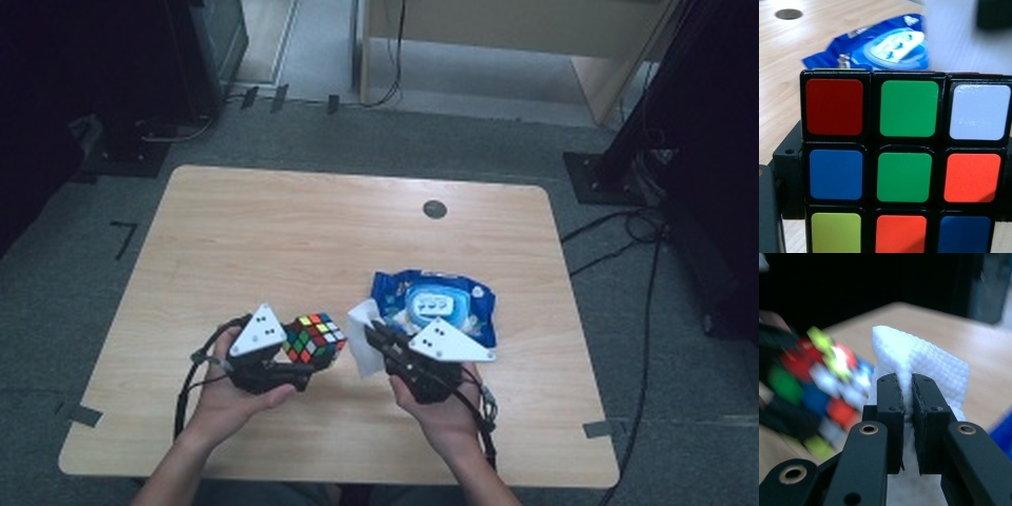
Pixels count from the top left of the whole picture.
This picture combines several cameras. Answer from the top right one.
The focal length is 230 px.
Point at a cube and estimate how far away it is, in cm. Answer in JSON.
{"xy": [904, 170], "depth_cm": 7.1}
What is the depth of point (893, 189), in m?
0.072
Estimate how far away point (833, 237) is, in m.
0.075
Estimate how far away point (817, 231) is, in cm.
7.5
